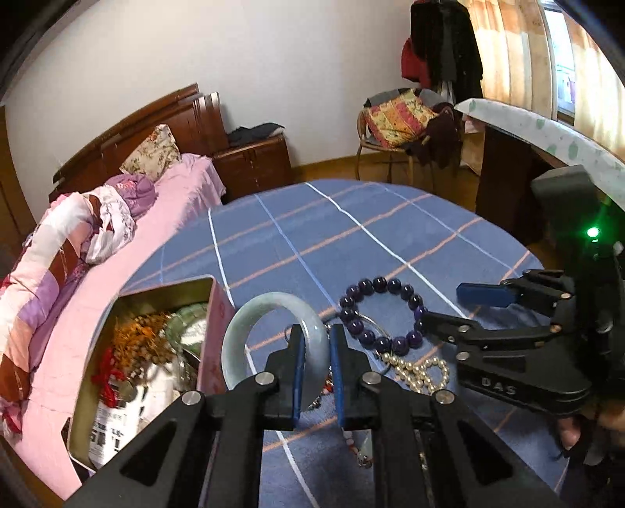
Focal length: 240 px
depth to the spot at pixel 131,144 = 126 centimeters
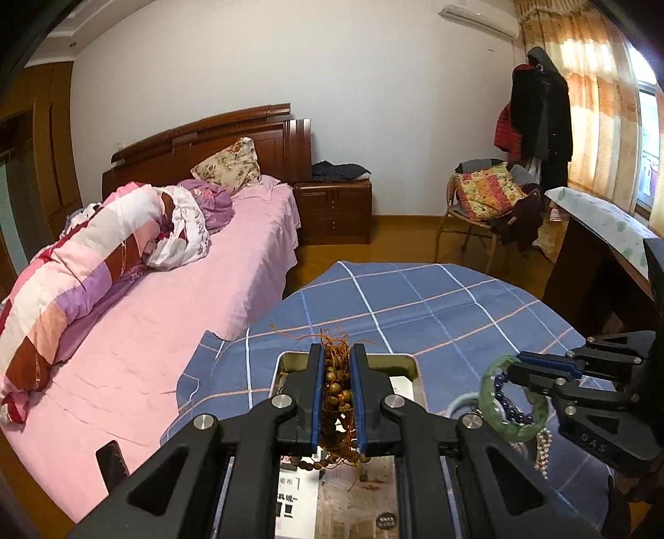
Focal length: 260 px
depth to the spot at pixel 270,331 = 35 centimeters
